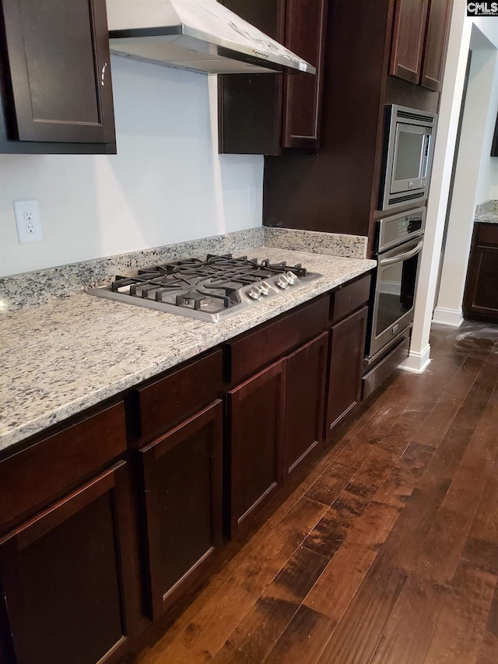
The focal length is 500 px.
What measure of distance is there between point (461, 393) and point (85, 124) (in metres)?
2.66

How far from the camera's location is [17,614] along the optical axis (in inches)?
38.9

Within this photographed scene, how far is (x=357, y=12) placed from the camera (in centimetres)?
212

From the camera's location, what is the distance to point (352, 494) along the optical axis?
215 cm

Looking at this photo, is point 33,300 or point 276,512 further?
point 276,512

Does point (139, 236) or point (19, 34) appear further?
point (139, 236)

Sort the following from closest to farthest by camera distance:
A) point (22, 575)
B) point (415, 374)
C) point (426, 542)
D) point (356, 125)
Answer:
point (22, 575) → point (426, 542) → point (356, 125) → point (415, 374)

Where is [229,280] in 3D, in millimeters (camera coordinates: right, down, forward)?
(-70, -188, 1835)

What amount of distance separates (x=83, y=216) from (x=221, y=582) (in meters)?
1.34

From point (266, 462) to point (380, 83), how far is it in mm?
1658

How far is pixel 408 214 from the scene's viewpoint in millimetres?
2713

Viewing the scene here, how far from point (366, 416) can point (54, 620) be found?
6.68 feet

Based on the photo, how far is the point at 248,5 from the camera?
2.02 m

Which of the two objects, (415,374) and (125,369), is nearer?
(125,369)

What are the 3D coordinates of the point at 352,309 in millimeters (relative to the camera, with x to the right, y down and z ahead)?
(469, -103, 2275)

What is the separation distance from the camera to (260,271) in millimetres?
1992

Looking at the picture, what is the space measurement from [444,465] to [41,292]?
192 centimetres

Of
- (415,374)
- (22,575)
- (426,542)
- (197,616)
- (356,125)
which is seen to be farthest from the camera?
(415,374)

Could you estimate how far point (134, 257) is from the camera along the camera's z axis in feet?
6.36

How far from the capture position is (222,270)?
6.53ft

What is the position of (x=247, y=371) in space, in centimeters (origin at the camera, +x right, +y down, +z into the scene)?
(-1, 13, 158)

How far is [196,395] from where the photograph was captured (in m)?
1.37

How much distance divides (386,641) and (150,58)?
207 centimetres
